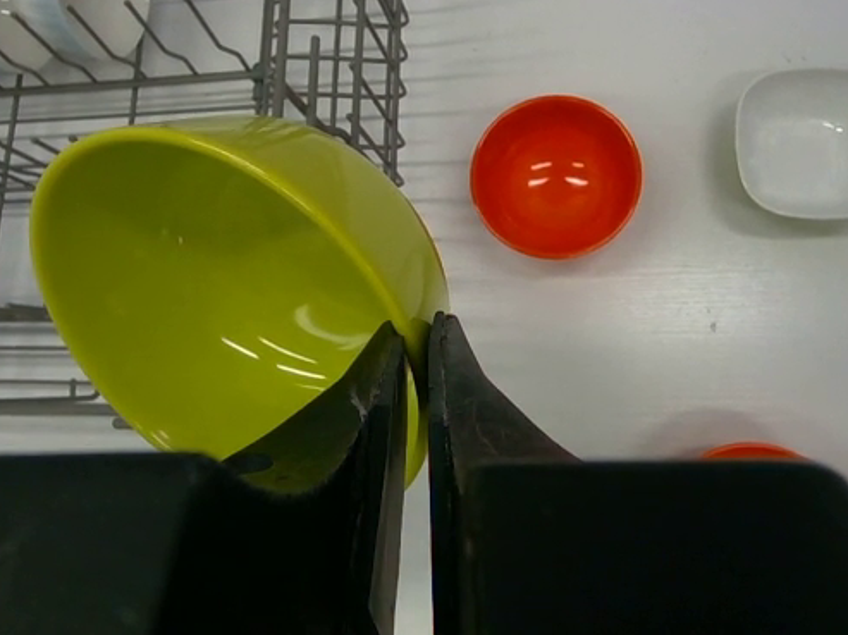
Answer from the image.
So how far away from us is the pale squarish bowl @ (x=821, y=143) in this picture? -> approx. 46.4 cm
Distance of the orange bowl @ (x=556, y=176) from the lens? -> approx. 47.7 cm
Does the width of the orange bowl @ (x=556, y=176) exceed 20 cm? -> nope
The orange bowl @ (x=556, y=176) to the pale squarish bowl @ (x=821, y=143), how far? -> approx. 18.2 cm
